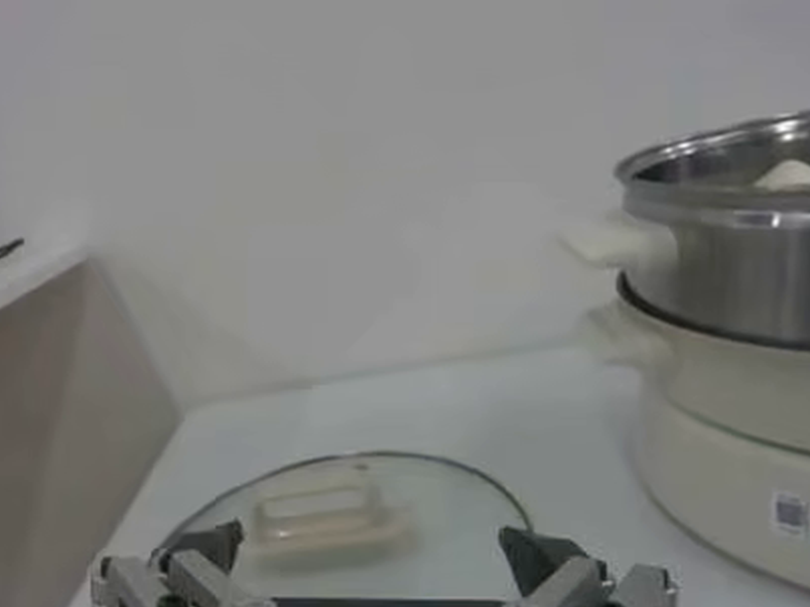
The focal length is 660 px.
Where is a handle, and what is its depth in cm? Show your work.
Position in the image: (619, 243)
Edge pixels: (561, 239), (673, 239)
Apparent size = 673 − 561 = 112 px
Actual size ≈ 6.3 cm
Distance = focal length × actual size ÷ apparent size = 660 × 6.3 ÷ 112 = 37.1 cm
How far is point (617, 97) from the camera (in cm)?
63.5
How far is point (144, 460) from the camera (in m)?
0.821
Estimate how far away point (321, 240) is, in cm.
70.8
